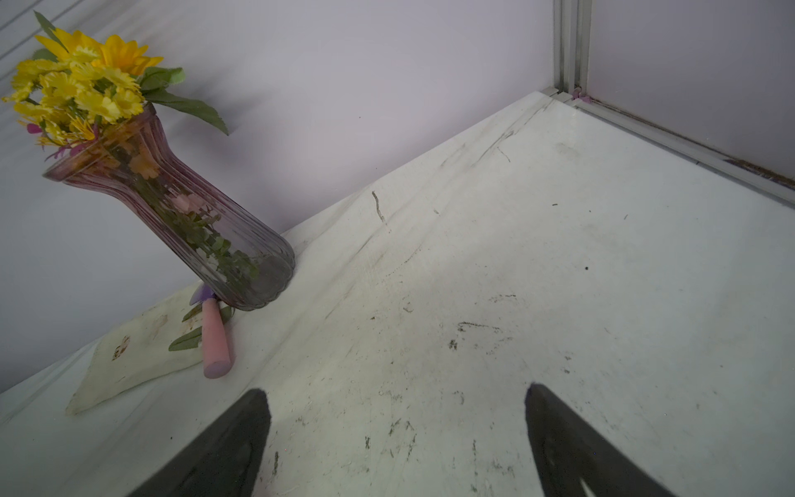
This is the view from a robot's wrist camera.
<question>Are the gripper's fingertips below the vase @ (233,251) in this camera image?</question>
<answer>Yes.</answer>
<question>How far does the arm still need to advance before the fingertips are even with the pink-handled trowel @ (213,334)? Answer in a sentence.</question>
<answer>The along-axis distance from the fingertips to the pink-handled trowel @ (213,334) works out to 18.6 centimeters.</answer>
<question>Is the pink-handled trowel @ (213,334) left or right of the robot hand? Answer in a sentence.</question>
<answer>To center on the pink-handled trowel @ (213,334), the arm must translate left.</answer>
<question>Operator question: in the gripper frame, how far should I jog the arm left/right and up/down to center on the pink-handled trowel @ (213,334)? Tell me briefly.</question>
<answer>Go 20.6 centimeters to the left and 15.1 centimeters down.</answer>
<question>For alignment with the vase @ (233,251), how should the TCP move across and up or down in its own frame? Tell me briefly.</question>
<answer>You'd move 17.4 centimeters to the left and 6.2 centimeters down.</answer>
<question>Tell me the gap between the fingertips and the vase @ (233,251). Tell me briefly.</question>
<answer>The vase @ (233,251) sits 28.1 centimeters from the gripper's fingertips.</answer>
